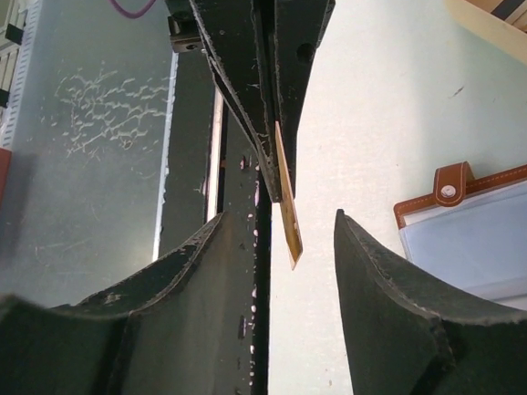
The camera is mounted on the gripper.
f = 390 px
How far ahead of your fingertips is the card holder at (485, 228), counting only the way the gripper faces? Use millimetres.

Around 59 millimetres forward.

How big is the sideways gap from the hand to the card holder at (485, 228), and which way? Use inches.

For the card holder at (485, 228): 5 inches to the right.

